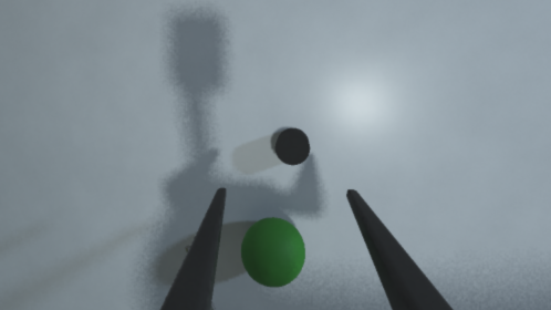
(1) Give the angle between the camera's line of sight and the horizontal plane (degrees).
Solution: About 75°.
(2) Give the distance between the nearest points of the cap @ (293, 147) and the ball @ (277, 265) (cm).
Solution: About 4.1 centimetres.
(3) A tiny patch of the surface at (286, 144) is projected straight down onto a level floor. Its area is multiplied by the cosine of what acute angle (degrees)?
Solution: About 0°.
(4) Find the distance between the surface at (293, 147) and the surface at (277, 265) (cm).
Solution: About 7.7 centimetres.
